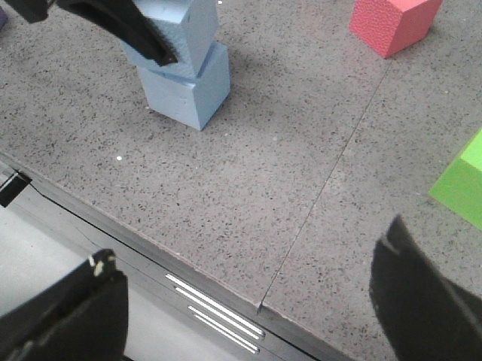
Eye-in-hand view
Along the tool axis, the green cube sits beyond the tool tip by 174mm.
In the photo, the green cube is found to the right of the gripper.
